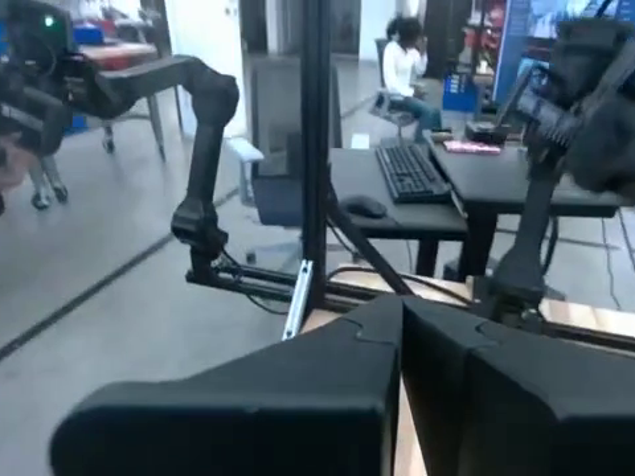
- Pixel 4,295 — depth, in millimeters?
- 2335 mm
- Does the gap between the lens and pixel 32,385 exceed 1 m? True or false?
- true
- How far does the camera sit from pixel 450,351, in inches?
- 2.7 in
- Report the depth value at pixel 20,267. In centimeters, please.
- 257.4 cm
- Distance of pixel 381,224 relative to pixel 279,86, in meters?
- 1.495 m
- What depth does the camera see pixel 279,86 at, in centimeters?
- 227.8 cm
